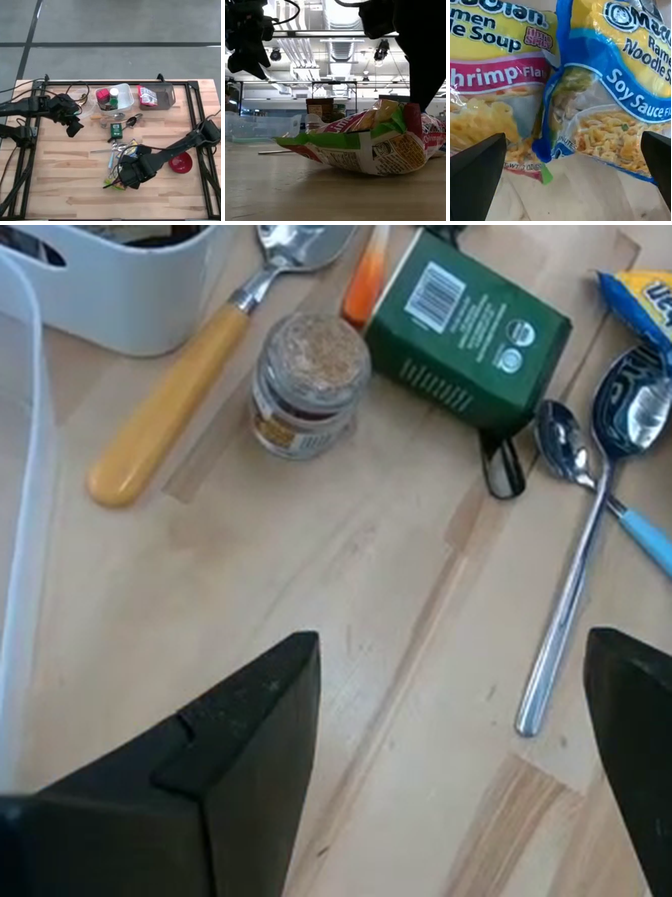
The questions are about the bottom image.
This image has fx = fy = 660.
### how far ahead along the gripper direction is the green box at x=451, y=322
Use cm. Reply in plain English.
Moving straight along its axis, the tool tip reaches the level of the green box at x=451, y=322 after 19.6 cm.

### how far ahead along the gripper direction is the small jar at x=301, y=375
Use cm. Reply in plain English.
Moving straight along its axis, the tool tip reaches the level of the small jar at x=301, y=375 after 13.4 cm.

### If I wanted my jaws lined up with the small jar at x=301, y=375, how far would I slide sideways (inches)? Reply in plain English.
In the left-right direction, the small jar at x=301, y=375 is displaced from the claw by 1.7 in to the left.

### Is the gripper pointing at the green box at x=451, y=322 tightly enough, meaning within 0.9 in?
No

